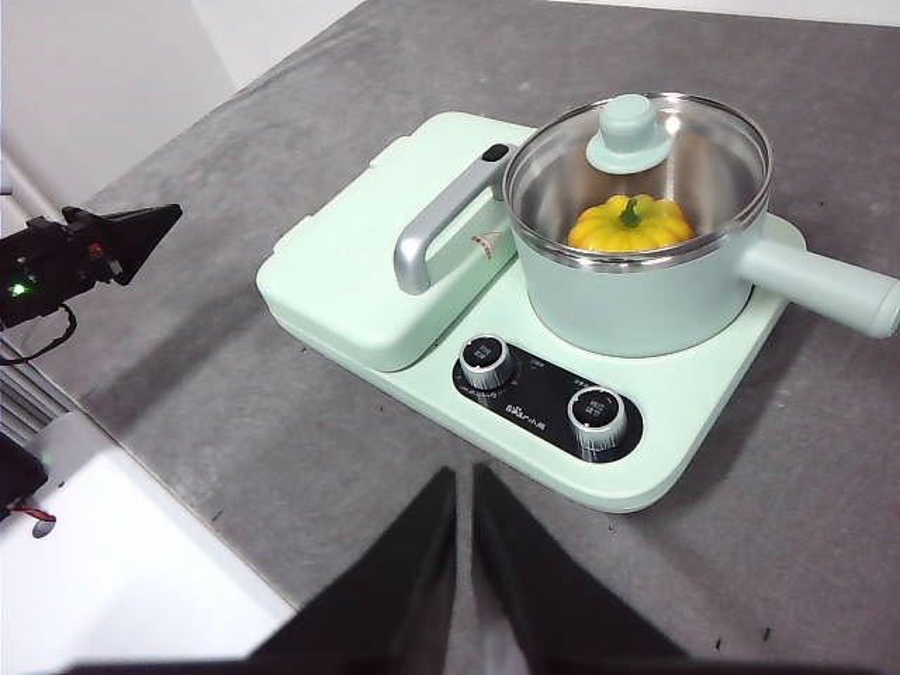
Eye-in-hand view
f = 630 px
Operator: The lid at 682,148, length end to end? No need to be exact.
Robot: 6 in
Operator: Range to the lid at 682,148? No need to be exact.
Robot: 16 in
